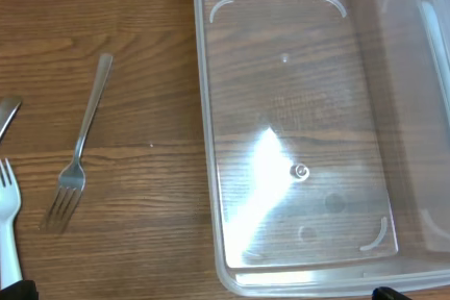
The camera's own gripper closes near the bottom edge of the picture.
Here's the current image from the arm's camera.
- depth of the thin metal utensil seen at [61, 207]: 30.3 cm
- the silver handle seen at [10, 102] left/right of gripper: Left
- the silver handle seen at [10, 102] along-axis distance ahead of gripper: 25.2 cm
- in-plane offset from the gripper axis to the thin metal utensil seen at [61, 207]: Left: 12.8 cm, down: 8.5 cm
